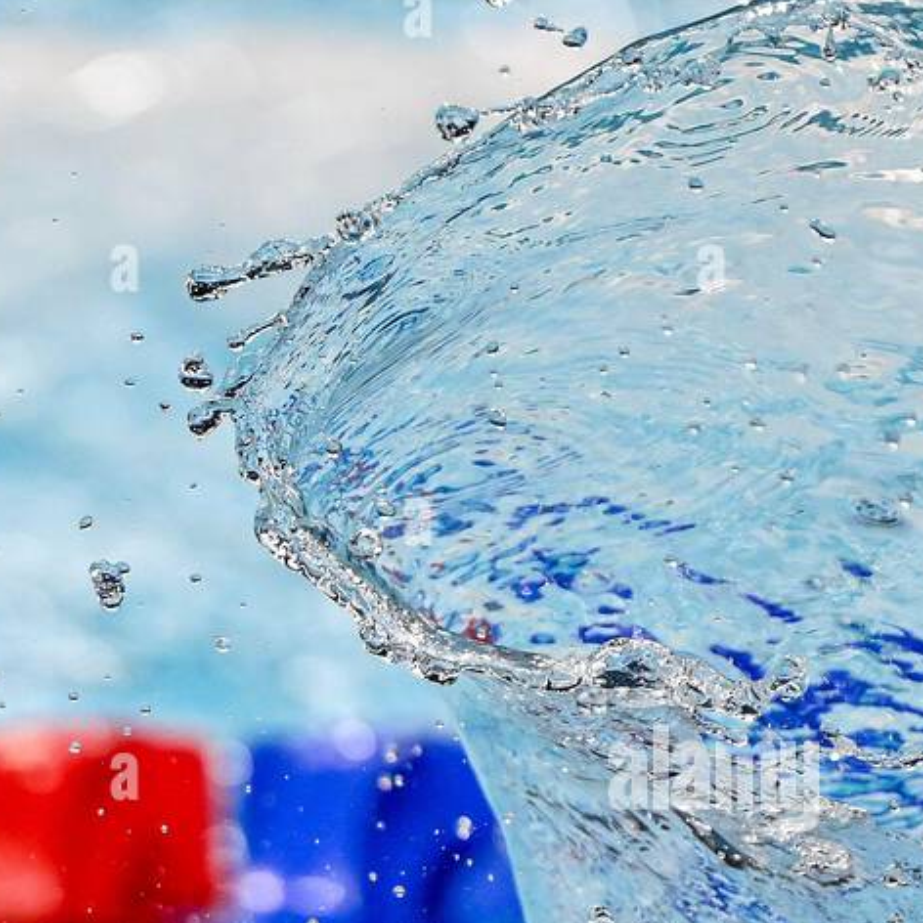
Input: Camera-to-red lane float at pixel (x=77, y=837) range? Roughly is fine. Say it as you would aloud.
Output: Five feet.
